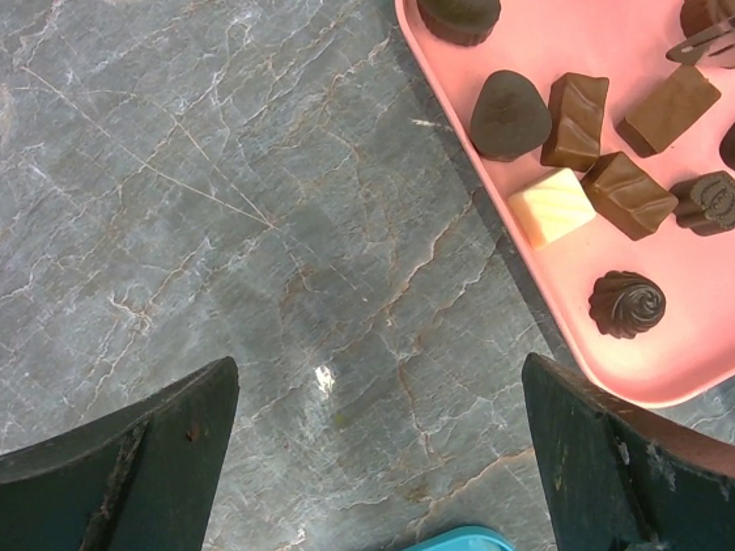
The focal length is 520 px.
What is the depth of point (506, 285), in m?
0.22
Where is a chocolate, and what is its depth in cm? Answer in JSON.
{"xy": [577, 94], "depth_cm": 20.3}
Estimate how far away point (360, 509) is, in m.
0.22
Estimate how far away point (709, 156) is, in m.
0.22
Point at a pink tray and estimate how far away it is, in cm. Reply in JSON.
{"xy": [727, 284], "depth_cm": 22.0}
